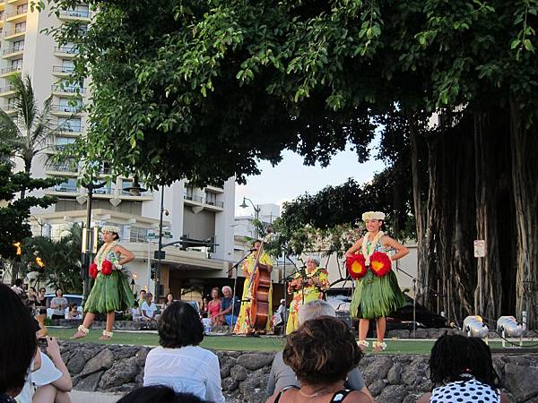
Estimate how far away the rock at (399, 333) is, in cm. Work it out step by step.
Edge pixels: (387, 333), (409, 333)
Actual size ≈ 41.6 cm
Size in the image = 409 - 387 = 22 px
Focal length ≈ 740 px
Depth = focal length · actual size / size in the image = 740 · 41.6 / 22 = 1399.3 cm
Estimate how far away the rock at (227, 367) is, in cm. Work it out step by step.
Edge pixels: (225, 355), (225, 377)
Actual size ≈ 25.3 cm
Size in the image = 377 - 355 = 22 px
Depth = focal length · actual size / size in the image = 740 · 25.3 / 22 = 851.0 cm
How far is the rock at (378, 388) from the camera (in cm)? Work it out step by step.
Edge pixels: (369, 390), (386, 380)
Actual size ≈ 21.3 cm
Size in the image = √((386 - 369)² + (390 - 380)²) = 20 px
Depth = focal length · actual size / size in the image = 740 · 21.3 / 20 = 788.1 cm
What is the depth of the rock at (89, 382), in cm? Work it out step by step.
Edge pixels: (76, 388), (103, 370)
Actual size ≈ 42.1 cm
Size in the image = √((103 - 76)² + (388 - 370)²) = 32 px
Depth = focal length · actual size / size in the image = 740 · 42.1 / 32 = 973.6 cm
